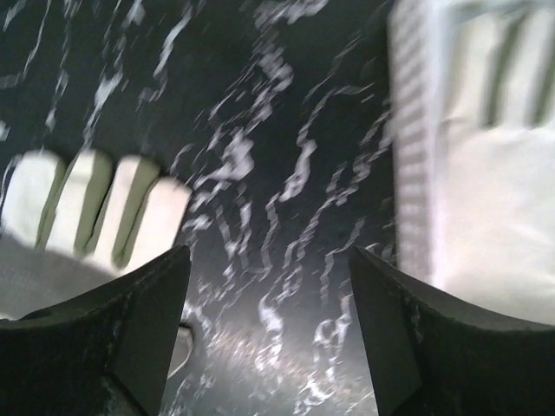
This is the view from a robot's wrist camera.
1. Approach-axis distance from fingertips to the glove located at (496, 259), please. I need it in centimeters. Answer in JSON.
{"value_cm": 6.3}
2. Side of the glove located at (496, 259) with respect to the end effector: left or right? Answer in JSON.
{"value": "right"}
